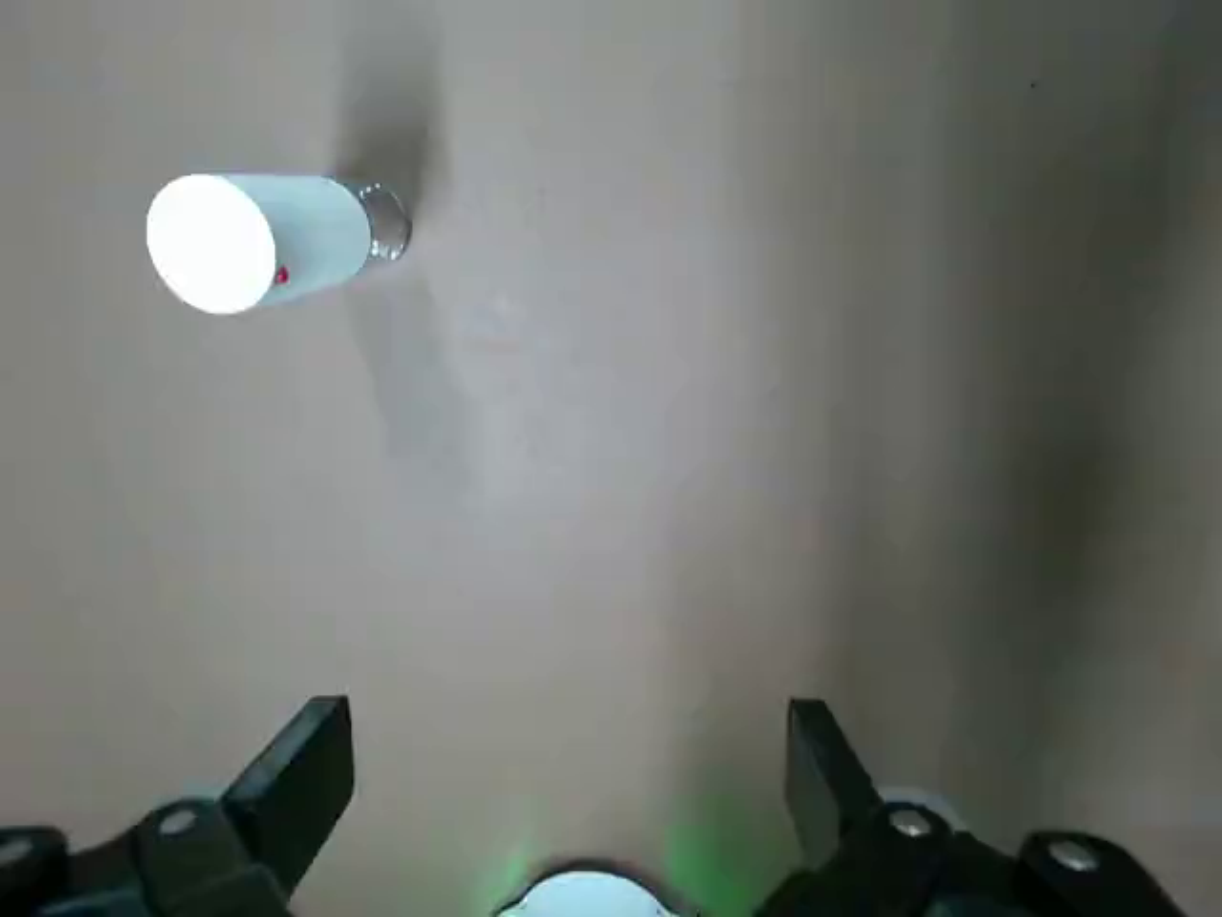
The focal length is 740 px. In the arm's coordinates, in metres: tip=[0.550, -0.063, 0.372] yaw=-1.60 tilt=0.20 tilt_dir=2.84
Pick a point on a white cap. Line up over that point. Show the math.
White cap: pixel (210, 234)
Spot straight below the gripper: (641, 368)
Error right in the picture ≈ -0.184 m
Error up in the picture ≈ 0.095 m
Picture right, in the arm's axes = (cos(yaw), sin(yaw)) = (cos(-1.60), sin(-1.60)) = (-0.029, -1.000)
Picture up, in the arm's axes = (-sin(yaw), cos(yaw)) = (1.000, -0.029)
Move = error right · picture right + error up · picture up = -0.184 · (-0.029, -1.000) + 0.095 · (1.000, -0.029) = (0.100, 0.181) m
Goal = tip + move = (0.550, -0.063) + (0.100, 0.181) = (0.650, 0.118) m
Distance to move = √(0.100² + 0.181²) = 0.207 m
Already lined up (within 0.02 m)? 0.207 ≥ 0.02, so no
